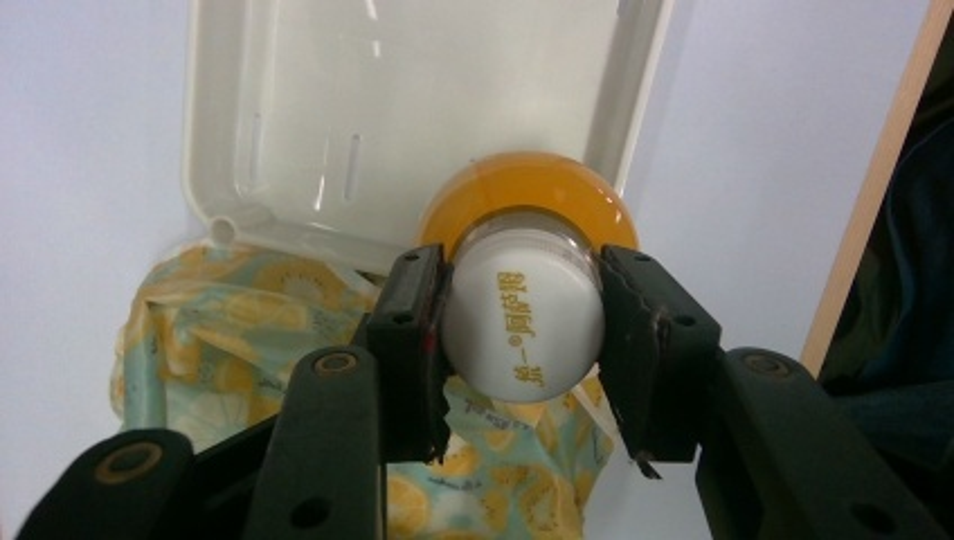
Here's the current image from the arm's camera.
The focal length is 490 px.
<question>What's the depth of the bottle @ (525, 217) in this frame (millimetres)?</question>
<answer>115 millimetres</answer>
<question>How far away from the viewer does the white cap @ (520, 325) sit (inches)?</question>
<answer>3.6 inches</answer>
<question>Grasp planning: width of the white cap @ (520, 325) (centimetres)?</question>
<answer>3.0 centimetres</answer>
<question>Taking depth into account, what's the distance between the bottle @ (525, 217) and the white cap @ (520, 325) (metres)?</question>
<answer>0.033 metres</answer>
